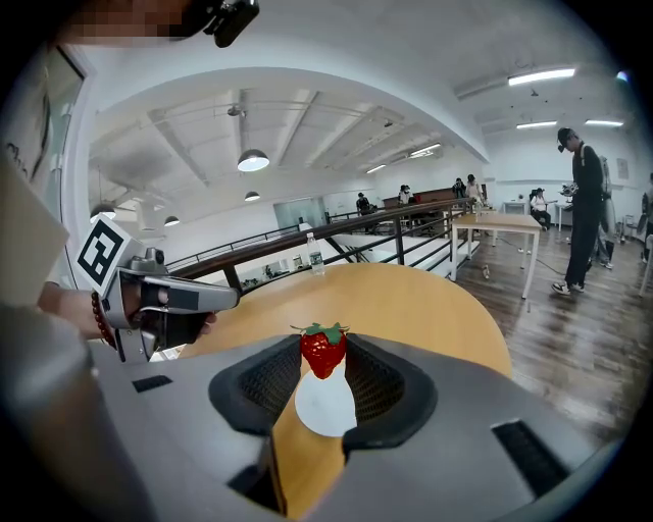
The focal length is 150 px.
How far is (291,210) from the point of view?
19.253ft

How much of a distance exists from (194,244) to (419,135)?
8786mm

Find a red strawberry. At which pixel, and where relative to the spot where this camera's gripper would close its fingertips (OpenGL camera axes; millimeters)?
[323,350], offset (5, -13, 2)

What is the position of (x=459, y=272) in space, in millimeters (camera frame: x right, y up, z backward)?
(1880, -176, -1773)

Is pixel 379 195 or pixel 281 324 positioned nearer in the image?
pixel 281 324

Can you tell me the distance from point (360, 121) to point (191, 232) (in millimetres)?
6711

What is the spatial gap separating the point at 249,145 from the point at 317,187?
315.2 centimetres

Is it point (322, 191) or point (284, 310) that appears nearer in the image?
point (284, 310)

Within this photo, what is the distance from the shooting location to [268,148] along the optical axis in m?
4.034

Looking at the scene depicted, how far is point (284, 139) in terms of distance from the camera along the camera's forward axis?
3684 millimetres

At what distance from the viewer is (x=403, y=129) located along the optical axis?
3.486 metres

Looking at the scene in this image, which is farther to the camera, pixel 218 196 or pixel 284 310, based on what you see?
pixel 218 196

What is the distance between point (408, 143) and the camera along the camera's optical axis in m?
4.246

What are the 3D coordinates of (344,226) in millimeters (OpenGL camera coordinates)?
(125, 229, -1038)

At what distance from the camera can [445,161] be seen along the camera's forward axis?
3.862m

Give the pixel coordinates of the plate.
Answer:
[327, 405]

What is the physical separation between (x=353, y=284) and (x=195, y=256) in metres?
6.664

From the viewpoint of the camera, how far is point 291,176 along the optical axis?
561.4cm

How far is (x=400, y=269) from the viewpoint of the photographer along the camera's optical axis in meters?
0.674
